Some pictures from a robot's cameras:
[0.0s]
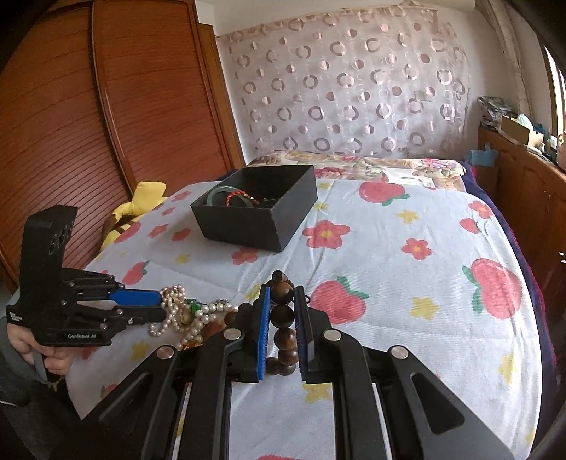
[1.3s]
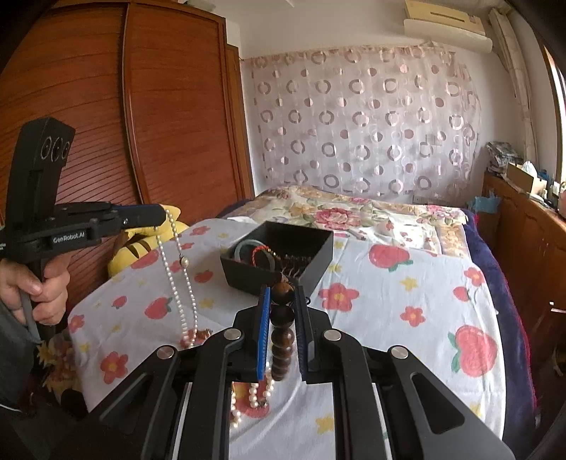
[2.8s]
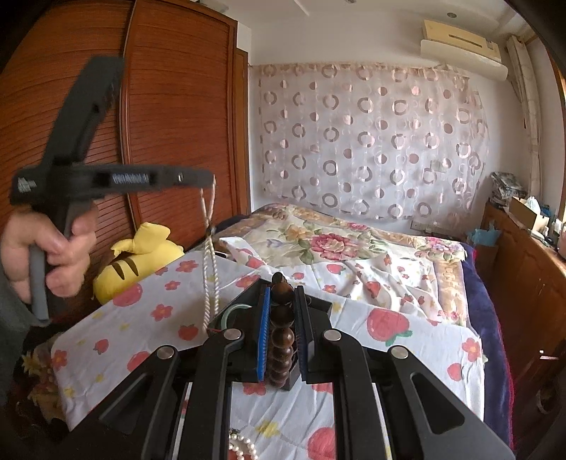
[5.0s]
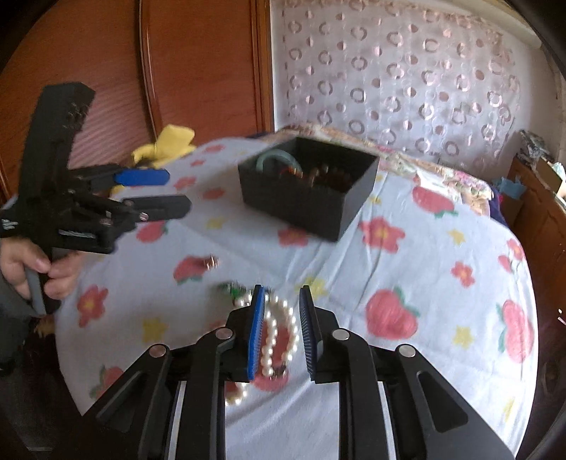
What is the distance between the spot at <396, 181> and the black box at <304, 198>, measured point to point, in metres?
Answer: About 0.20 metres.
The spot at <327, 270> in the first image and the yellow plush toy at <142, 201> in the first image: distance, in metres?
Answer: I get 0.73 metres.
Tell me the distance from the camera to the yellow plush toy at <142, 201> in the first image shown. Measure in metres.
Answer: The yellow plush toy at <142, 201> in the first image shown sits about 0.66 metres away.
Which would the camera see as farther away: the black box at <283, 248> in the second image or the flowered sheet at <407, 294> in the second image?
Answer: The black box is farther.
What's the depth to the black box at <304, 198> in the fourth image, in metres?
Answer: Looks like 0.20 metres.
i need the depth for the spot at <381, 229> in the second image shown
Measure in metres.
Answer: It's roughly 0.95 metres from the lens.
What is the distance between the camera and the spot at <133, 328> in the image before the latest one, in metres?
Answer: About 0.29 metres.
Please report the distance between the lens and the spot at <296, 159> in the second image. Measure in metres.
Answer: The camera is 2.15 metres from the spot at <296, 159> in the second image.
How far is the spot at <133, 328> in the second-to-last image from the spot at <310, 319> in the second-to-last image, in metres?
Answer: It's about 0.36 metres.
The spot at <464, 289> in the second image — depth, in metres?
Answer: About 0.24 metres.
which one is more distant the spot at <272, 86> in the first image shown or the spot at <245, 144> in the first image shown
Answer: The spot at <245, 144> in the first image shown, I'd say.
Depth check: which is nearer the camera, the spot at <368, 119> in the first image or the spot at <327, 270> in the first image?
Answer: That would be the spot at <327, 270> in the first image.
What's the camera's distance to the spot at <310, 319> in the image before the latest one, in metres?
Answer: About 0.09 metres from the camera.
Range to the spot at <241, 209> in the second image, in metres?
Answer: Close to 1.26 metres.
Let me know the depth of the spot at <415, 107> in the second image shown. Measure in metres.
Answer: The depth is 1.38 metres.
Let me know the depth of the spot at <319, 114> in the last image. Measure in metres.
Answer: It's roughly 1.89 metres from the lens.
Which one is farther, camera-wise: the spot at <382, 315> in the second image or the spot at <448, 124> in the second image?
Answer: The spot at <448, 124> in the second image is further away.
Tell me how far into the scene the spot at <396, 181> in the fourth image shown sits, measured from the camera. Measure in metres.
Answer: The spot at <396, 181> in the fourth image shown sits about 0.31 metres away.
